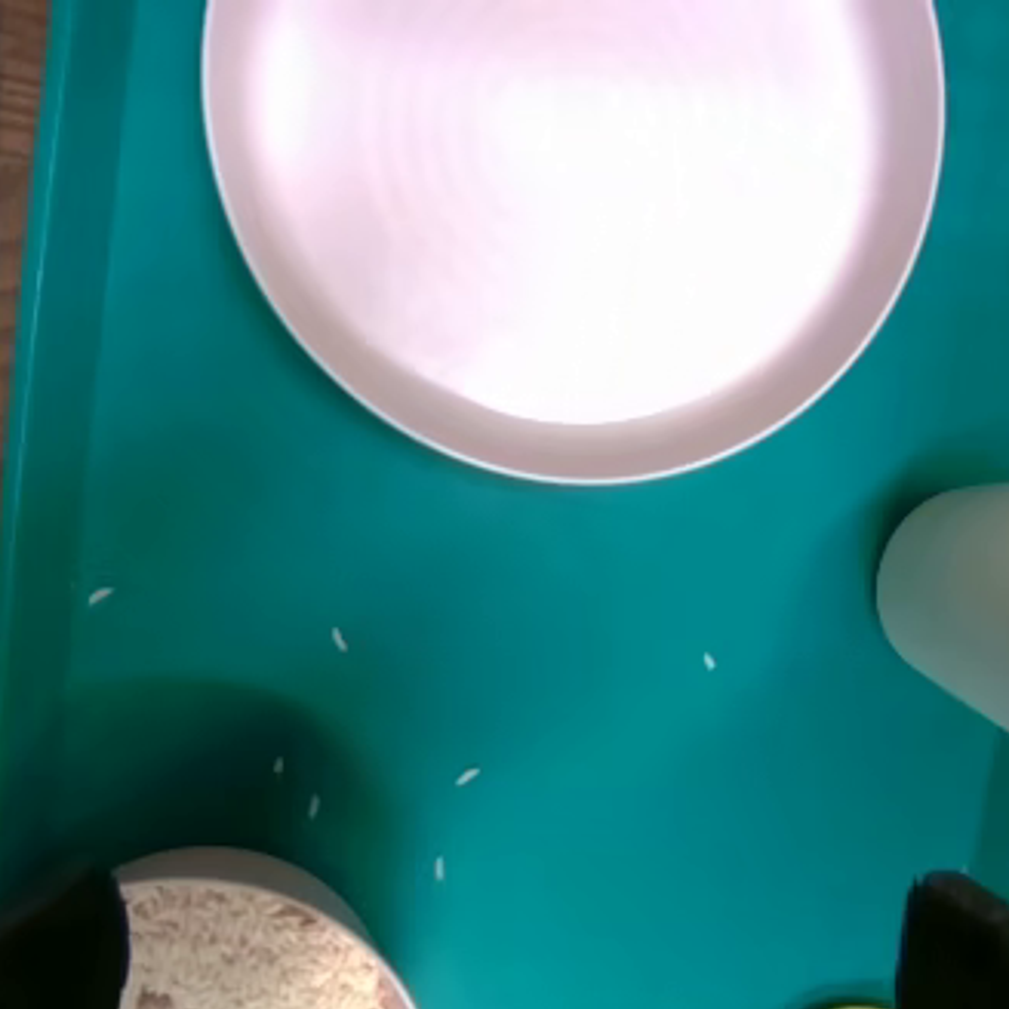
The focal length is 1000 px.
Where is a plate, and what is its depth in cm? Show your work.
Location: (579, 198)
Edges: (238, 241), (921, 241)
Size in pixels = 921 - 238 = 683 px
Actual size ≈ 17.6 cm
Depth = focal length * actual size / size in pixels = 1000 * 17.6 / 683 = 25.8 cm
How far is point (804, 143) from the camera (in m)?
0.269
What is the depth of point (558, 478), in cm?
25.7
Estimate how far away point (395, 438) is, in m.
0.266
